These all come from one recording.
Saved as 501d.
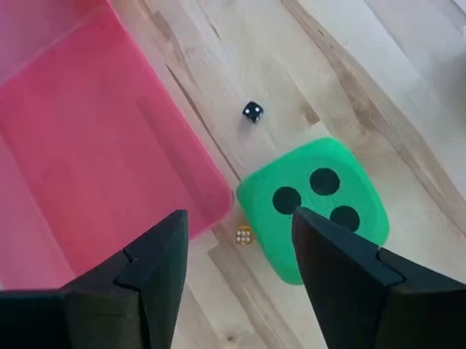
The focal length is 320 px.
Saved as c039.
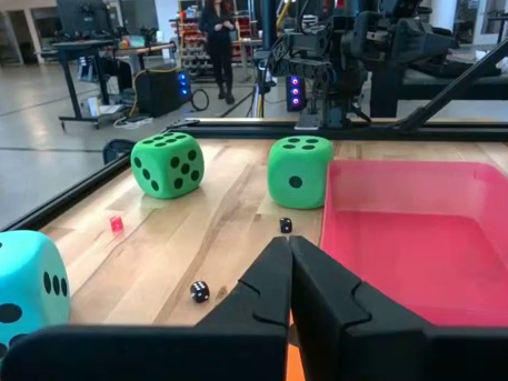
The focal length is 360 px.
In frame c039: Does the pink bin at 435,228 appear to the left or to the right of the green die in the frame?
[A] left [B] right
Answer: B
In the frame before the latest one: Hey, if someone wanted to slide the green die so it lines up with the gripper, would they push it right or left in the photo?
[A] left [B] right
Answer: A
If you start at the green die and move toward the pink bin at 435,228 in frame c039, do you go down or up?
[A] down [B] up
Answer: A
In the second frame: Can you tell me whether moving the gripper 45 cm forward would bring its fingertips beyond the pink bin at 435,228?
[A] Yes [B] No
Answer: A
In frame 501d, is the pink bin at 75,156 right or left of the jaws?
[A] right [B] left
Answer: B
